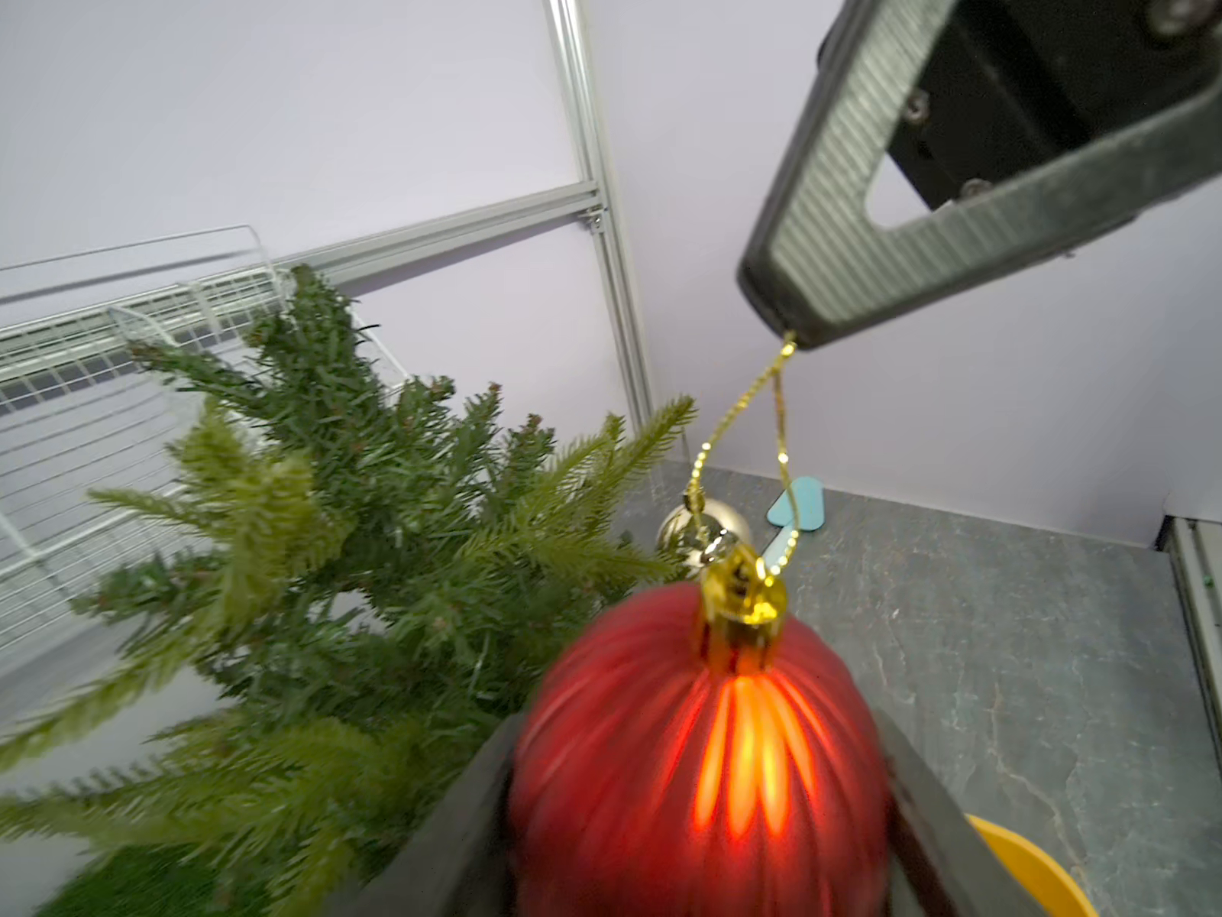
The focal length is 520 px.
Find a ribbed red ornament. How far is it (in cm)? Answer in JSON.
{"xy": [699, 794], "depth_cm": 6.0}
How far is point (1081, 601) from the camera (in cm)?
51.9
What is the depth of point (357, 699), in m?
0.243
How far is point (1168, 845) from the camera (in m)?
0.346
